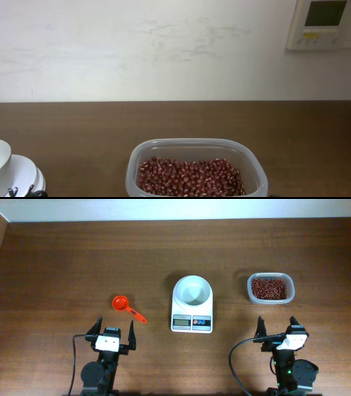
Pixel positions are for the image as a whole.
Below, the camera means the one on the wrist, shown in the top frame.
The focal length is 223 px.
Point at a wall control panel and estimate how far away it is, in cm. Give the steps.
Position in the image: (332, 24)
Edges: (291, 24), (349, 24)
Span in pixels = 349 - 291 = 58 px
Physical span ~ 13.6 cm
Distance = focal length * physical span / span in pixels = 223 * 13.6 / 58 = 52.3 cm
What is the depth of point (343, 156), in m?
0.40
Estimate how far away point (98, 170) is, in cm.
37.6
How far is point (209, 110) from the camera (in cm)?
57.2
